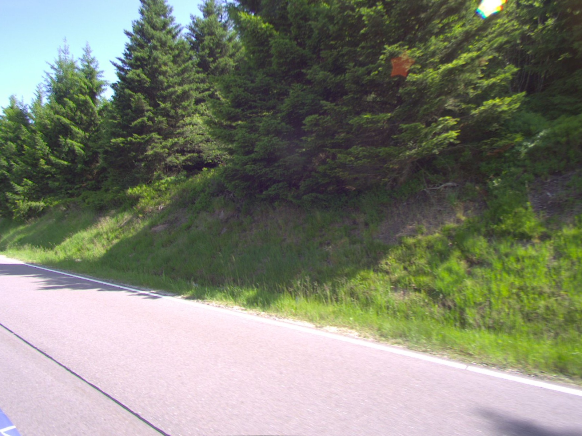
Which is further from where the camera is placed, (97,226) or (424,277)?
(97,226)

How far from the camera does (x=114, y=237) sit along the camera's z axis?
16479mm

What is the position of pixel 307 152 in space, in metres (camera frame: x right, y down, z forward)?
(0.50, -2.03, 11.67)

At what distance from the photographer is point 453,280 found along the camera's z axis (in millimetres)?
6705

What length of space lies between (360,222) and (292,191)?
2370 millimetres

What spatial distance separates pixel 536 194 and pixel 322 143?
4.62 meters

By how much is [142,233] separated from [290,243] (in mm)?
7775

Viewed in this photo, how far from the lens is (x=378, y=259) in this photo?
792 centimetres

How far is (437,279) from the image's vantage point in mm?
6915

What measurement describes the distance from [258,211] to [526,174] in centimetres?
704

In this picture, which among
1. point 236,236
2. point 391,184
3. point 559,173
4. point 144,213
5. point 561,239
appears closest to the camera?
point 561,239

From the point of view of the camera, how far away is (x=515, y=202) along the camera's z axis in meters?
7.39

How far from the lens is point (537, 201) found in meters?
7.23

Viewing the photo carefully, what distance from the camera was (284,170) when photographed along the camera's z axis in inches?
394

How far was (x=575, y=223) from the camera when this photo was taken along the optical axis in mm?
6606

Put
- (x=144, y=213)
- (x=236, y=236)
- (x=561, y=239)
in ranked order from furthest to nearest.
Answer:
(x=144, y=213) > (x=236, y=236) > (x=561, y=239)

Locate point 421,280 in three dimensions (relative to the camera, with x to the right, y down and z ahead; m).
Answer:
(2.39, 1.12, 6.90)

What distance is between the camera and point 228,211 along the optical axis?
1278cm

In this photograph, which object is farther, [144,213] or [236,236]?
[144,213]

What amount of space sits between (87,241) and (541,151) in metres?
17.8

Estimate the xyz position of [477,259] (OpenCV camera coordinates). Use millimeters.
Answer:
(3398, 751, 6923)

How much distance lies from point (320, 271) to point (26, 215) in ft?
93.0
